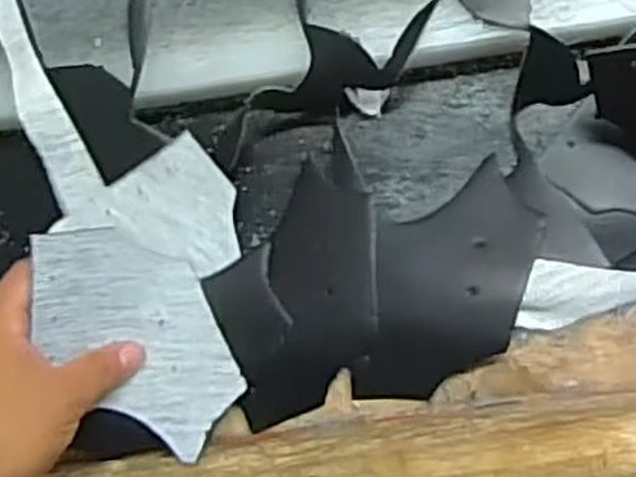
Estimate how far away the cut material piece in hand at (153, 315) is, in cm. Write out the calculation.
Opposite edges: (31, 238), (246, 386)
True span ≈ 13.8 cm
Span in pixels = sqrt((246 - 31)^2 + (386 - 238)^2) = 261 px
Focal length ≈ 870 px
Distance = focal length * true span / span in pixels = 870 * 13.8 / 261 = 46.0 cm
